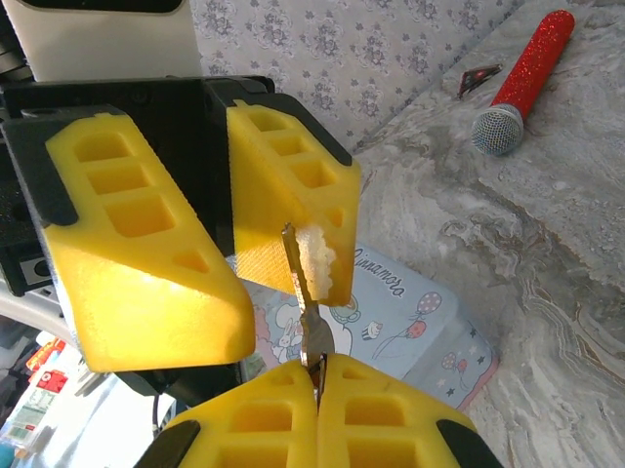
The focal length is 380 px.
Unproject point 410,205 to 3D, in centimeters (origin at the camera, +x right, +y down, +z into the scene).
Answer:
(11.6, -3.5, 45.6)

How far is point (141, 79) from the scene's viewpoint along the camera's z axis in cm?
11.3

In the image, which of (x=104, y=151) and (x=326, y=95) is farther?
(x=326, y=95)

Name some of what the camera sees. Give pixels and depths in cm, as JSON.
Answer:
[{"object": "key", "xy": [312, 312], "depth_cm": 9.1}, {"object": "red microphone", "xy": [527, 68], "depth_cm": 42.1}, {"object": "pale blue cartoon tin", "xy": [409, 312], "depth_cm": 25.0}]

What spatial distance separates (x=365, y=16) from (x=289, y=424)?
68.5cm

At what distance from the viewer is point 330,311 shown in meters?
0.301

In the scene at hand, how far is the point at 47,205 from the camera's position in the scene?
0.068 meters

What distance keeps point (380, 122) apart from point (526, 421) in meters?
0.568

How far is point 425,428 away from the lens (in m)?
0.060

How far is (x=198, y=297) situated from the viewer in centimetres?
6.4

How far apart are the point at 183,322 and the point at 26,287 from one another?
8.9 centimetres

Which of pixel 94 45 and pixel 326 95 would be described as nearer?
pixel 94 45

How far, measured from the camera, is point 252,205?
109 mm

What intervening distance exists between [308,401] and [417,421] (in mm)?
19

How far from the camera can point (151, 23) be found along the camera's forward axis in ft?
0.397

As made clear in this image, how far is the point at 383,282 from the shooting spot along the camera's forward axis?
0.284 m

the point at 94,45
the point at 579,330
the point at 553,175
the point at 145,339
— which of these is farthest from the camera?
the point at 553,175

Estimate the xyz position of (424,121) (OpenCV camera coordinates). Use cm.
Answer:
(16.7, -17.1, 57.4)
